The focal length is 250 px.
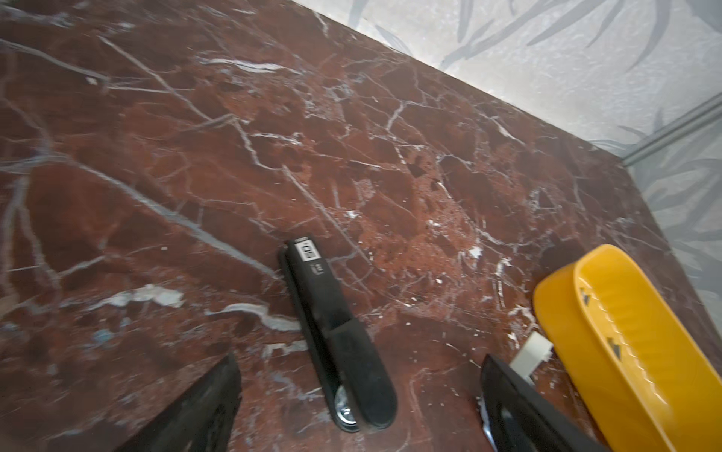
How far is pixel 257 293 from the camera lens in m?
0.219

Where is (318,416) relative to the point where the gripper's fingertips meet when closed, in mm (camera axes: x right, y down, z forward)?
(-31, 89, 104)

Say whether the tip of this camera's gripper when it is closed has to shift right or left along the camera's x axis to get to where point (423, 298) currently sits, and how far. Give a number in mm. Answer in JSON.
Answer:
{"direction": "right", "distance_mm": 70}

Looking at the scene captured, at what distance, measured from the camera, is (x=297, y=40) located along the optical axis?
387 millimetres

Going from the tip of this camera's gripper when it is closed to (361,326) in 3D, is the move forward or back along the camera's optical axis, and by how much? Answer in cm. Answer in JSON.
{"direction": "forward", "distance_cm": 9.2}

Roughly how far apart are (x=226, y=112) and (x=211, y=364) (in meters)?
0.240

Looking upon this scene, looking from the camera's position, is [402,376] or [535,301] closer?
[402,376]

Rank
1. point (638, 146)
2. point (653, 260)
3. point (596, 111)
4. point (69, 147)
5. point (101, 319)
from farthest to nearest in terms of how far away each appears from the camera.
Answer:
1. point (638, 146)
2. point (596, 111)
3. point (653, 260)
4. point (69, 147)
5. point (101, 319)

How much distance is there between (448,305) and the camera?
28.4 cm

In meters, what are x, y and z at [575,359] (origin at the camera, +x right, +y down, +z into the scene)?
(0.242, 0.141, 0.283)

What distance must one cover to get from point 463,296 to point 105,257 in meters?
0.337

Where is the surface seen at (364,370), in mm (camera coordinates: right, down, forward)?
(3, 91, 169)

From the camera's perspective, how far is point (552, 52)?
0.515 metres

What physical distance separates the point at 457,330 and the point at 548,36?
1.847ft

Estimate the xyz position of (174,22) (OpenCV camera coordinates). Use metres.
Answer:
(-0.230, -0.234, 0.314)

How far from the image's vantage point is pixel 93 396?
16.0 cm

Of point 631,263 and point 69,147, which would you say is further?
point 631,263

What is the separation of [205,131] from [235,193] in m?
0.076

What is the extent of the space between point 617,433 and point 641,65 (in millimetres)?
660

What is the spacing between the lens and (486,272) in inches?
12.82

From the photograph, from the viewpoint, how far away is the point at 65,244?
0.187 metres

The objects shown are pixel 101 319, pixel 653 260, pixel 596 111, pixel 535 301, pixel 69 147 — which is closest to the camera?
pixel 101 319

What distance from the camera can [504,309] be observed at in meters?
0.311

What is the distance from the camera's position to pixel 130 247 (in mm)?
200

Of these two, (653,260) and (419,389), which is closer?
(419,389)

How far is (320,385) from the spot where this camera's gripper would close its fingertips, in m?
0.138

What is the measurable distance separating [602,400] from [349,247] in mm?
309
